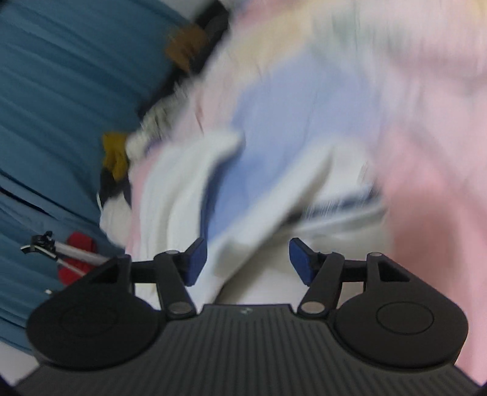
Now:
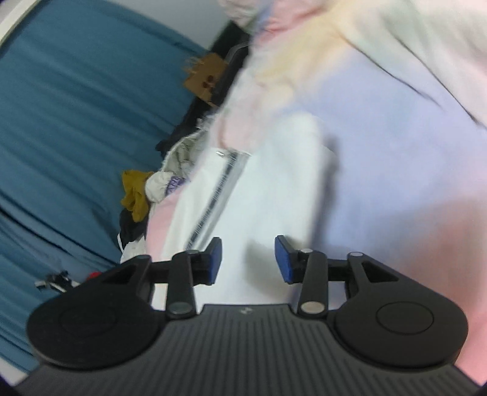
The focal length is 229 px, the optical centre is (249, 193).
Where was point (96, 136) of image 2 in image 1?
[78, 101]
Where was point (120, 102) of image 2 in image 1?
[102, 68]
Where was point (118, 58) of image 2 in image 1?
[102, 26]
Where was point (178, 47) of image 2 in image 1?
[160, 15]
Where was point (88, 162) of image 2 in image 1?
[70, 126]
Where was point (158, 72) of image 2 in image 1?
[140, 39]
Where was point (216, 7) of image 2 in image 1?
out of view
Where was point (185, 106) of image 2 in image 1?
[164, 71]
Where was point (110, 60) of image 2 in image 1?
[93, 28]
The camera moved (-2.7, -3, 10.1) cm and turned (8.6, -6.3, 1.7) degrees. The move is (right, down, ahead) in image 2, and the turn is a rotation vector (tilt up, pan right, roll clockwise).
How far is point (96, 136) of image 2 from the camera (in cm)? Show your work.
Match in image 1: (78, 101)
Lens distortion: too large to triangulate
Estimated depth ≈ 128.7 cm
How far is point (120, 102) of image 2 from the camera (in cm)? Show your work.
Match in image 1: (102, 68)
Lens distortion: too large to triangulate
Estimated depth ≈ 136.4 cm
